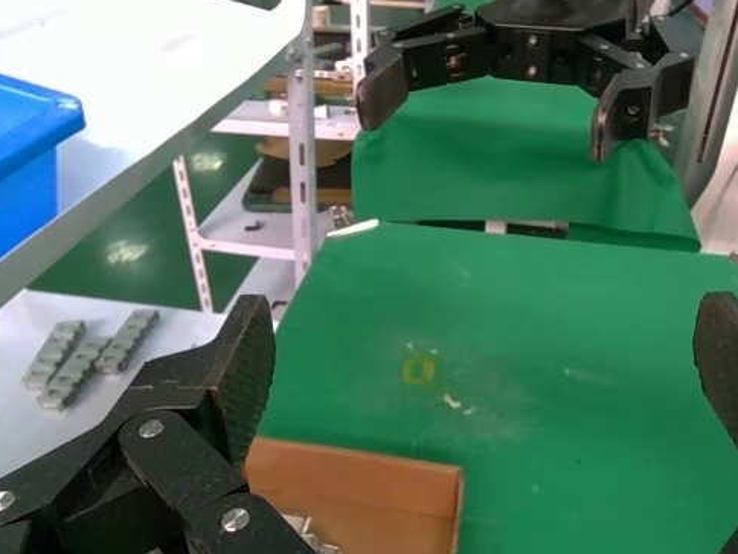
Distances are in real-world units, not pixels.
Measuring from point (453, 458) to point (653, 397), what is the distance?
224 mm

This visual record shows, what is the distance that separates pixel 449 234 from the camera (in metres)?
0.916

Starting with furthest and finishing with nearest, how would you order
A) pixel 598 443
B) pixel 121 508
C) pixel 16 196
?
pixel 598 443 → pixel 16 196 → pixel 121 508

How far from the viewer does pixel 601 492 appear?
1.841 ft

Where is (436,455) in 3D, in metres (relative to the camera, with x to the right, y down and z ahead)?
(0.063, 0.162, 0.599)

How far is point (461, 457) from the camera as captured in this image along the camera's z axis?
0.598 meters

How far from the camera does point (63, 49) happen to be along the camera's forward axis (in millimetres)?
606

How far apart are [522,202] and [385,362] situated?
843 mm

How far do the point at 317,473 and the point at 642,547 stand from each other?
26.9cm

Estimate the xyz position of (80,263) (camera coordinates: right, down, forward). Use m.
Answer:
(-0.996, -0.048, 2.413)

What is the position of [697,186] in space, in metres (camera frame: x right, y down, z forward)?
(0.963, -0.264, 1.852)

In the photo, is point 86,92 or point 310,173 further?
point 310,173

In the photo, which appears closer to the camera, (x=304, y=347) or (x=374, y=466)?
(x=374, y=466)

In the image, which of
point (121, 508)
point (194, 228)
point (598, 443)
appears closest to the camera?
point (121, 508)

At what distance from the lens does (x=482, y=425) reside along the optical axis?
628 mm

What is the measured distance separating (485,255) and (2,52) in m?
0.566

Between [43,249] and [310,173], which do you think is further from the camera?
[310,173]

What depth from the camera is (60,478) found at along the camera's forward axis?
102mm

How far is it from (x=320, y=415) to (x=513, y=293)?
296 millimetres

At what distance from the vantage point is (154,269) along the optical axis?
237.6 centimetres

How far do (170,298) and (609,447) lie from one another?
6.118 ft

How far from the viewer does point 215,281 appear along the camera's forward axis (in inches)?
89.49

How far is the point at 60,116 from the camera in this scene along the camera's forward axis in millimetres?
361
